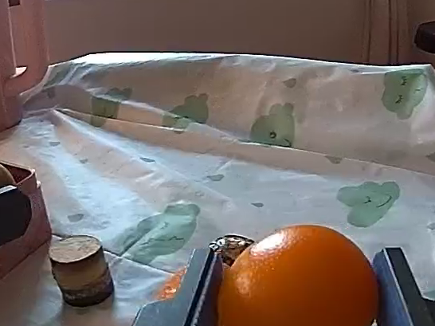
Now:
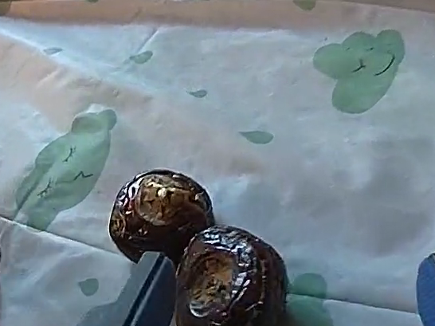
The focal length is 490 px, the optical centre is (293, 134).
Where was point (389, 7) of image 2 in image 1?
[393, 167]
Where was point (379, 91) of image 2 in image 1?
[378, 216]
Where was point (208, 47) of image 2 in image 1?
[264, 178]
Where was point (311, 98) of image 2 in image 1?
[332, 216]
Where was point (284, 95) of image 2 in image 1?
[315, 212]
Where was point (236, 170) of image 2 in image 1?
hidden
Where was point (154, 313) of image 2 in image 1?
on the gripper
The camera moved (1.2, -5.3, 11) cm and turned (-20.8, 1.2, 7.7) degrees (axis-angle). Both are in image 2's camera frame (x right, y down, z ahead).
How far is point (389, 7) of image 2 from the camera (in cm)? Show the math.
Match in image 1: (393, 167)
Lens distortion: too large to triangulate
Depth ≈ 27.4 cm
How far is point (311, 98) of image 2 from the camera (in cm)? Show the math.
Match in image 1: (332, 216)
Lens distortion: small
With the camera's turn undone = (332, 216) rotated by (20.8, -1.2, -7.7) degrees = (320, 31)
Disparity in y = 31 − 98 = -67 px
Pixels from centre = 31 − 134 = -103 px
Depth = (focal length × move down − pixels from centre × move ahead) ÷ disparity = (490 × (-5.3) − (-103) × 11) ÷ (-67) = (-2597 − (-1133)) ÷ (-67) = -1464 ÷ (-67) = 21.9 cm
